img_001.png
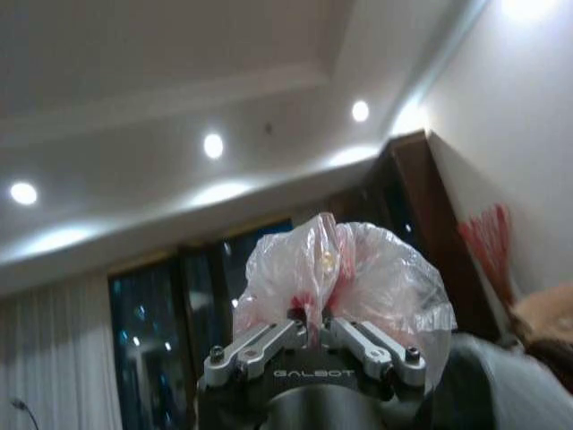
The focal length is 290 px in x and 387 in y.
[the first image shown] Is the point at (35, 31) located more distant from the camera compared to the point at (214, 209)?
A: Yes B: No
B
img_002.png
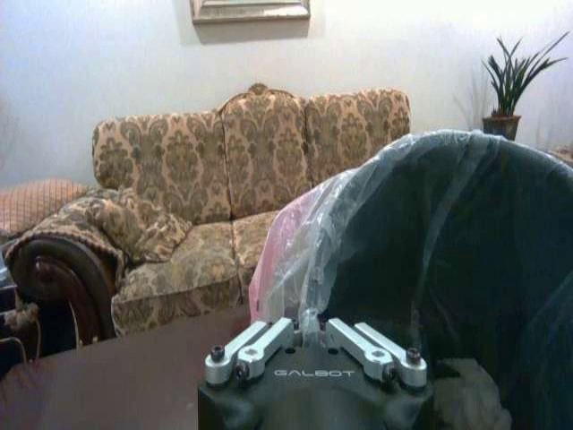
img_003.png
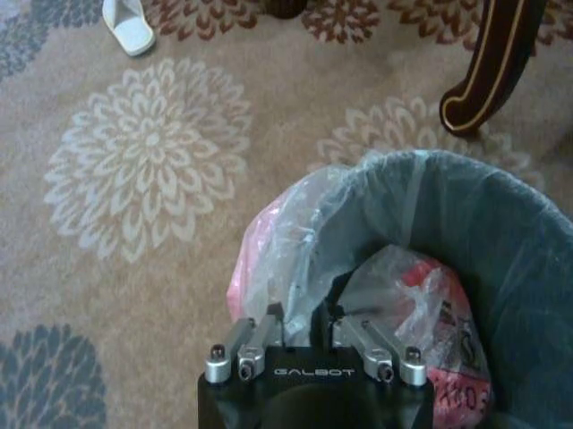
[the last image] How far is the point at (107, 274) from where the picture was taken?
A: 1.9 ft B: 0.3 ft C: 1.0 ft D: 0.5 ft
A
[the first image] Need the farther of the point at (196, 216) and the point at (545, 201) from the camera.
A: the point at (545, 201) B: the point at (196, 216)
B
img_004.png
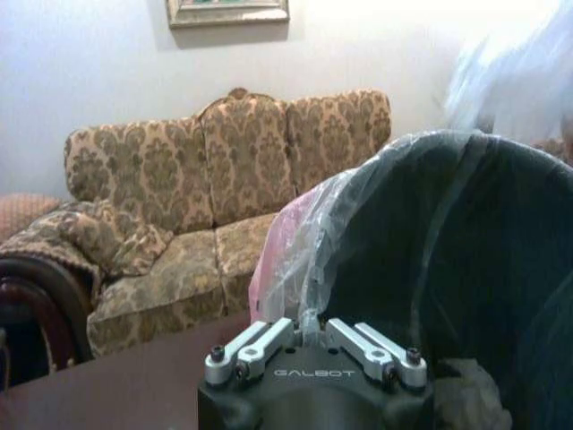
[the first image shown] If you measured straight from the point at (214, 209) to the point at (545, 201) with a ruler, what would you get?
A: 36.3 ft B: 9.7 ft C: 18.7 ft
B
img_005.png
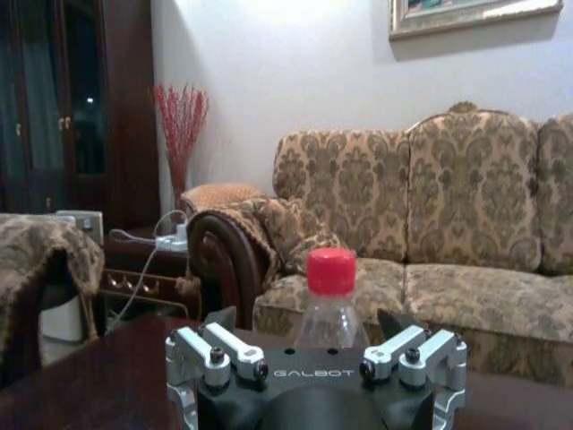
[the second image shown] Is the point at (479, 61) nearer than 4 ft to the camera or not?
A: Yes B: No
B
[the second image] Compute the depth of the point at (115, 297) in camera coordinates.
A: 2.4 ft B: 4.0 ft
B
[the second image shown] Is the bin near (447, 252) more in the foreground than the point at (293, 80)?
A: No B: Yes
B
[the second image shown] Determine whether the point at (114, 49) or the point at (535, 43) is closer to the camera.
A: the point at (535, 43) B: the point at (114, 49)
B
